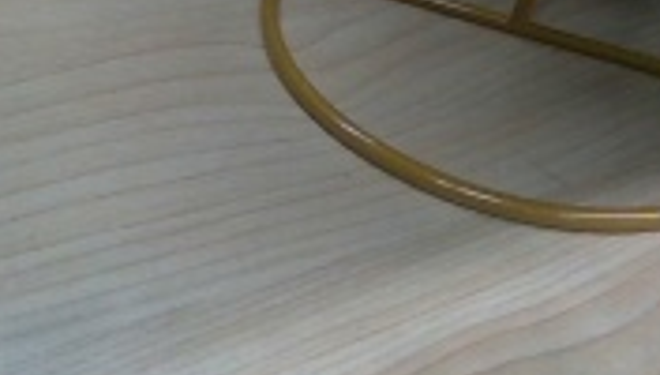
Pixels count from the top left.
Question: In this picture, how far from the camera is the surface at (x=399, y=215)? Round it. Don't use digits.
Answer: Twenty centimetres

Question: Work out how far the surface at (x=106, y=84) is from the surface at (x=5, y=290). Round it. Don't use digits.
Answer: Seven centimetres

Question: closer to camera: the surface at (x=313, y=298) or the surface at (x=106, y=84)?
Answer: The surface at (x=313, y=298)

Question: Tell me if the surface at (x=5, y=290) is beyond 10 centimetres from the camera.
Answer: Yes

